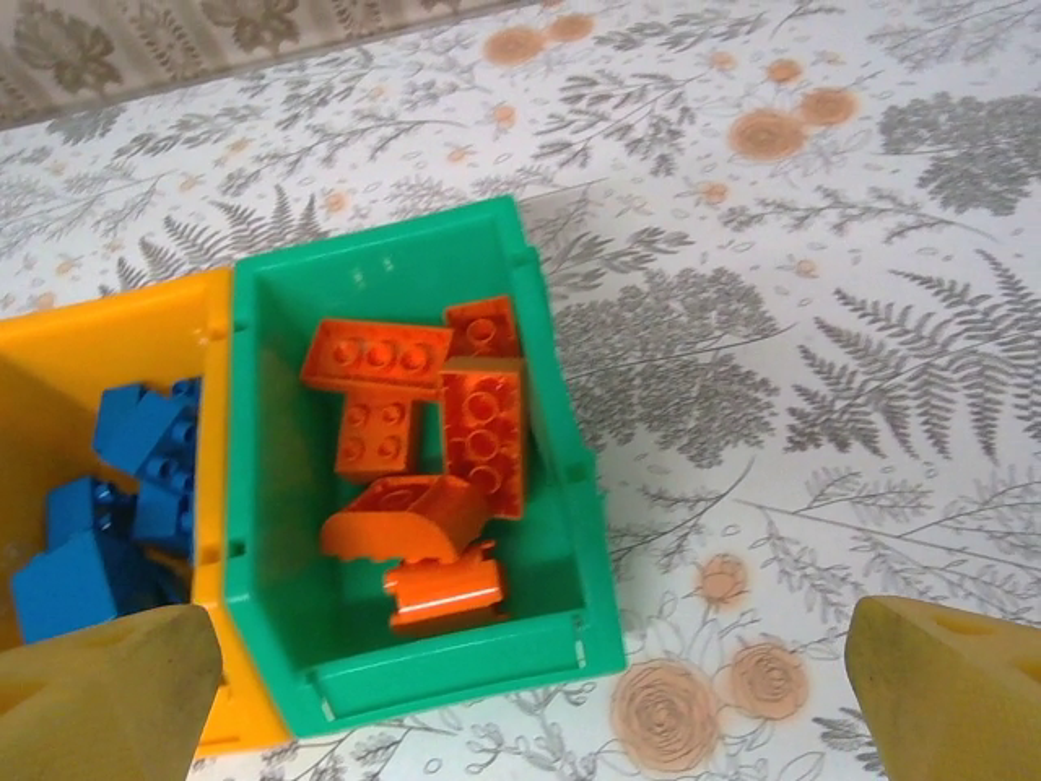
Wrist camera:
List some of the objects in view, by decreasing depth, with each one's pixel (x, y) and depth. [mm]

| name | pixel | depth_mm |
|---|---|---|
| blue toy brick | [191, 388] | 303 |
| orange toy brick | [487, 329] | 294 |
| blue toy brick | [117, 402] | 285 |
| orange toy brick | [344, 355] | 284 |
| yellow plastic bin | [56, 366] | 281 |
| orange toy brick | [379, 430] | 281 |
| blue toy brick | [83, 503] | 269 |
| blue toy brick | [156, 438] | 263 |
| blue toy brick | [163, 519] | 259 |
| orange toy brick | [482, 399] | 248 |
| orange toy brick | [431, 597] | 235 |
| green plastic bin | [314, 627] | 233 |
| orange toy brick | [435, 518] | 232 |
| blue toy brick | [96, 576] | 226 |

